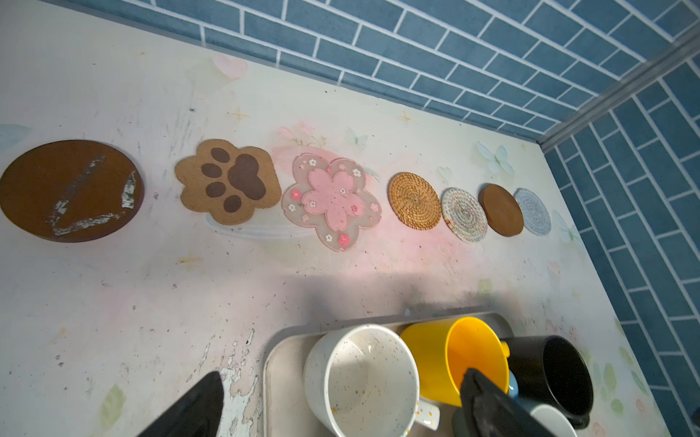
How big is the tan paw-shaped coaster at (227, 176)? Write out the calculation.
Physical size ≈ 11.9 cm
Opposite edges: (213, 139), (240, 223)
Apparent size = √((240 − 213)² + (223 − 139)²) = 88 px
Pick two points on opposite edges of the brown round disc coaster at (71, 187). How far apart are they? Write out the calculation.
Physical size ≈ 11.0 cm
Opposite edges: (72, 140), (72, 242)
Apparent size = 242 − 140 = 102 px
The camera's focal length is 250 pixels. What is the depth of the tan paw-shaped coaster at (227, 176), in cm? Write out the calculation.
Depth = focal length × physical size / apparent size = 250 × 11.9 / 88 = 33.8 cm
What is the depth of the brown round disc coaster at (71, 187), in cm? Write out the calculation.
Depth = focal length × physical size / apparent size = 250 × 11.0 / 102 = 27.0 cm
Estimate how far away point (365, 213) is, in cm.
38.0
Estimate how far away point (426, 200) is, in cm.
43.6
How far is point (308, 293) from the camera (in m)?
0.308
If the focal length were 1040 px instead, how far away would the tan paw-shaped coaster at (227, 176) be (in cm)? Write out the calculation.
Depth = focal length × physical size / apparent size = 1040 × 11.9 / 88 = 140.6 cm
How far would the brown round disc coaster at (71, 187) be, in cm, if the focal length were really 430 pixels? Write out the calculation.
Depth = focal length × physical size / apparent size = 430 × 11.0 / 102 = 46.4 cm
